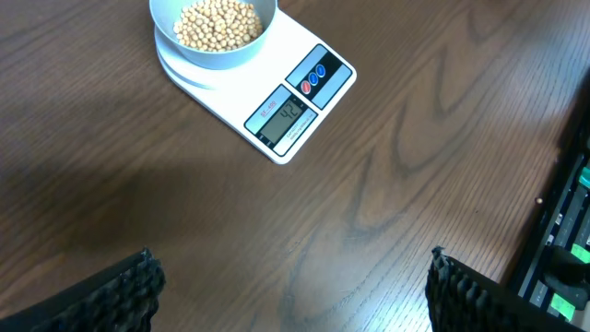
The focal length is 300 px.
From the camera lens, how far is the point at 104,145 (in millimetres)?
319

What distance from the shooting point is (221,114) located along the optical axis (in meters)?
0.321

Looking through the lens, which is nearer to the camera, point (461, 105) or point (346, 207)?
point (346, 207)

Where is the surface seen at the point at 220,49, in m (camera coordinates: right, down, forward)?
(-0.081, -0.123, 0.315)

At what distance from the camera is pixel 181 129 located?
33.3 cm

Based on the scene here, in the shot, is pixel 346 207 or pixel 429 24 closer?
pixel 346 207

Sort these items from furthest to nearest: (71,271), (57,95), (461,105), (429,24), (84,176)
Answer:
(429,24), (461,105), (57,95), (84,176), (71,271)

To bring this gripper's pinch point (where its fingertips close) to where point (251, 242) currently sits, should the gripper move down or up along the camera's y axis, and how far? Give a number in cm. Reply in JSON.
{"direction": "down", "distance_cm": 4.5}

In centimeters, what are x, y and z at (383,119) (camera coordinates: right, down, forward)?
(10.5, -5.7, 36.7)

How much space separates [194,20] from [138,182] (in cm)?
18.4

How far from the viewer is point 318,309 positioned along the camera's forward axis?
0.300 m

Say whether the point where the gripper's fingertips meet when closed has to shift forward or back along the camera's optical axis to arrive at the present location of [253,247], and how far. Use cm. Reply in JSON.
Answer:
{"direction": "forward", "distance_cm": 21.3}

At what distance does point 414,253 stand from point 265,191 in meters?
0.176

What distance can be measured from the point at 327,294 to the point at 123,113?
295mm

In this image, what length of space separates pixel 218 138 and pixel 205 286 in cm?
15.5

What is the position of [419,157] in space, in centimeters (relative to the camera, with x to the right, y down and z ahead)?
(14.8, -1.0, 36.0)

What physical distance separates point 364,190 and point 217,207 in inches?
6.43

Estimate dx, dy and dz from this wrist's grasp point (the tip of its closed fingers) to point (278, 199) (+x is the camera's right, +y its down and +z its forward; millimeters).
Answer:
(-19, 3, 230)

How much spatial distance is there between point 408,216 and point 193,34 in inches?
12.17

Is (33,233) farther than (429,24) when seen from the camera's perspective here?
No

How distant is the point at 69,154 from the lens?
0.312 metres

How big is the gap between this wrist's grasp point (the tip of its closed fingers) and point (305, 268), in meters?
0.226

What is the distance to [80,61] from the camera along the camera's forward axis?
1.121 ft

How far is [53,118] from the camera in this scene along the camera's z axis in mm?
320

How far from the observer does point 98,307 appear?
71 millimetres

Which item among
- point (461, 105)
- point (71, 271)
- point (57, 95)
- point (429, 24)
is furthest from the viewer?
point (429, 24)

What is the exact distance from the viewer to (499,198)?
35.7 centimetres
